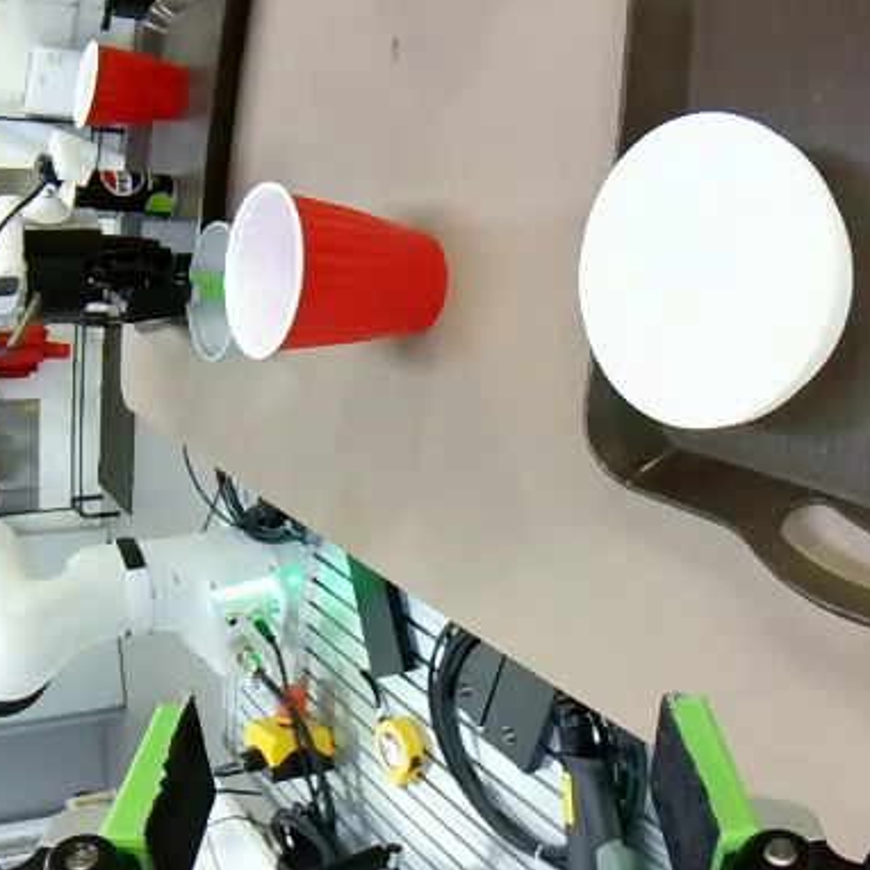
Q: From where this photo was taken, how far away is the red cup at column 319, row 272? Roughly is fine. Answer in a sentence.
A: Along the camera's viewing axis, the red cup at column 319, row 272 is 16 inches out.
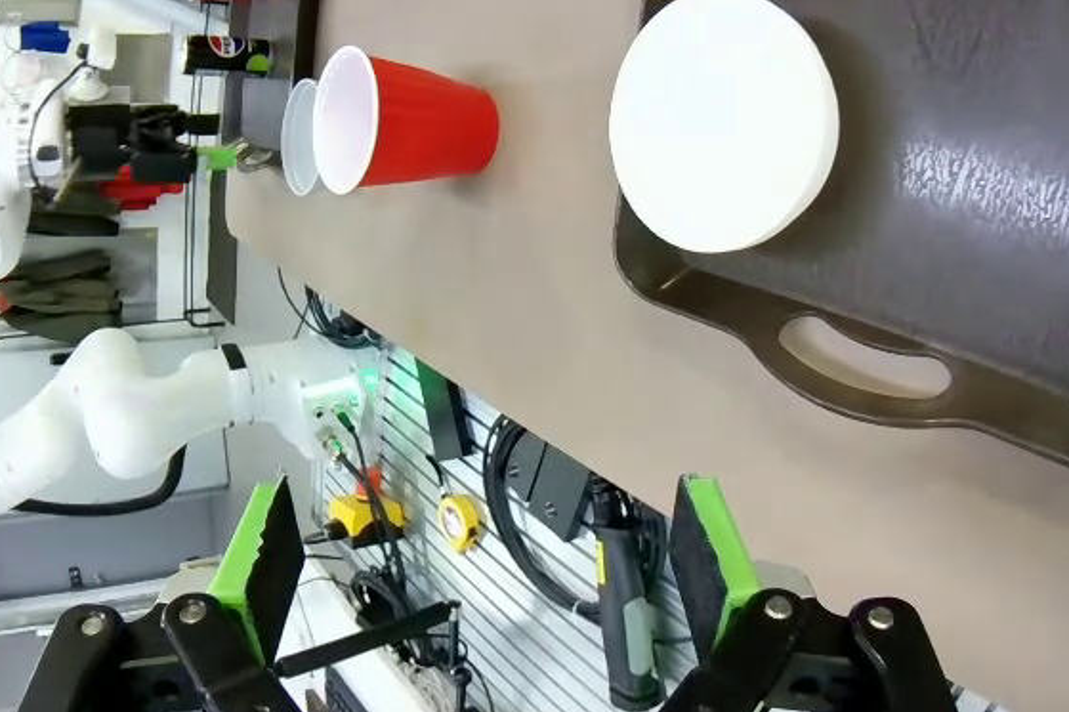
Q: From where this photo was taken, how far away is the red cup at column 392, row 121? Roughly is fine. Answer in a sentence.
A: Along the camera's viewing axis, the red cup at column 392, row 121 is 16 inches out.
